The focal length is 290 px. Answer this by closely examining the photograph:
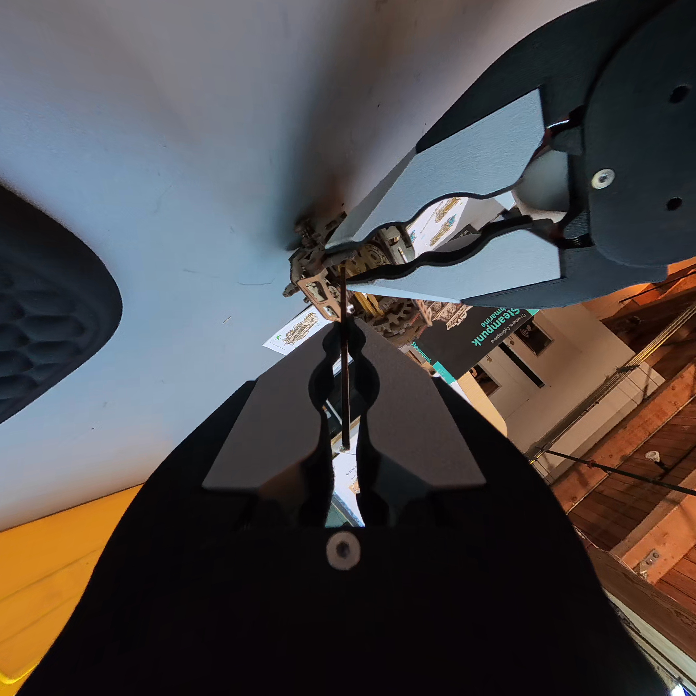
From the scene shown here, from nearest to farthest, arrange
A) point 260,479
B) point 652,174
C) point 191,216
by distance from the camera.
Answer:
point 260,479 < point 652,174 < point 191,216

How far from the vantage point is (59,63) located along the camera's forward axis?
0.070 metres

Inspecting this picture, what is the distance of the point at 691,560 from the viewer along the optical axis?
2.467 m

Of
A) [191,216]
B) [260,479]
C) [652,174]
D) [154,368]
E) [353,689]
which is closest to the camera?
[353,689]

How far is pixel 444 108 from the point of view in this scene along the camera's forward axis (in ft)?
0.603

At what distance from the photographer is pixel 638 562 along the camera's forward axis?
2.508m

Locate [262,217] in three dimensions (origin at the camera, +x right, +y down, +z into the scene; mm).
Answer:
(-44, -68, 152)

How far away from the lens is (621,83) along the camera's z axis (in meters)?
0.083

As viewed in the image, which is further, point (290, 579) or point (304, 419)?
point (304, 419)

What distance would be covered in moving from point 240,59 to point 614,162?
4.88 inches

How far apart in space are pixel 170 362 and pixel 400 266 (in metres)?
0.163

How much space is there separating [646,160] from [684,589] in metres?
3.993

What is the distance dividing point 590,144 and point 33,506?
0.396 metres

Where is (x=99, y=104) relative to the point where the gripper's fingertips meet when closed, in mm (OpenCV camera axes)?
(-66, -53, -73)

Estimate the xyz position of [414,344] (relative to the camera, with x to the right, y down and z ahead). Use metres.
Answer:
(0.103, -0.005, 0.451)

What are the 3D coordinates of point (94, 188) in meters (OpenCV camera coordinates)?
(-0.081, -0.051, 0.094)

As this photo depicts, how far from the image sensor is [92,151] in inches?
3.40

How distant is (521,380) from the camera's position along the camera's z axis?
4.572 metres

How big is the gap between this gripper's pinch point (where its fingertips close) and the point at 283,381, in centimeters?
6.7

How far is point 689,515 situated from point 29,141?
13.794 ft

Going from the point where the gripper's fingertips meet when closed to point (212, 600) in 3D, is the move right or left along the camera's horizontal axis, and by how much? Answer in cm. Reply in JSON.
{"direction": "left", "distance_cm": 1.9}

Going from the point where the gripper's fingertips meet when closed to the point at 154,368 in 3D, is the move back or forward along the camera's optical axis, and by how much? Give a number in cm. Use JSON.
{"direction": "forward", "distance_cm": 3.8}

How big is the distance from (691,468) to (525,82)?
15.253ft

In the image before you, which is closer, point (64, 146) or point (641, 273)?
point (64, 146)

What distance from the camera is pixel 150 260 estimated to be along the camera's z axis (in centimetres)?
12.8

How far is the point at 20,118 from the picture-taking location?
72 millimetres
